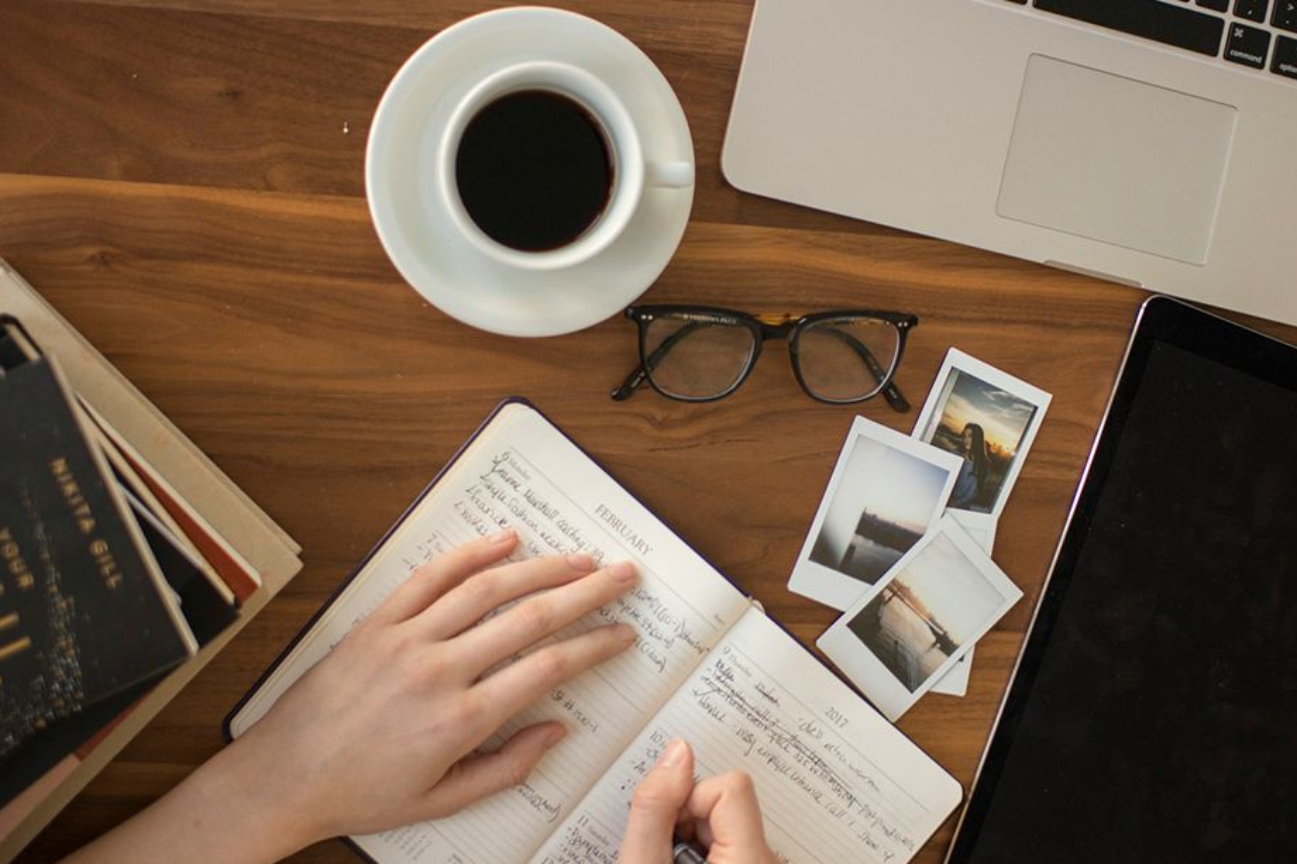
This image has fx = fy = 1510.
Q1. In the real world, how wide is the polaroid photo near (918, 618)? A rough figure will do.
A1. Approximately 0.05 meters

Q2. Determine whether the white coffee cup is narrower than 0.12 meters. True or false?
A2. True

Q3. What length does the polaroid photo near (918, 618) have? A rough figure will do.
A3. Approximately 0.09 meters

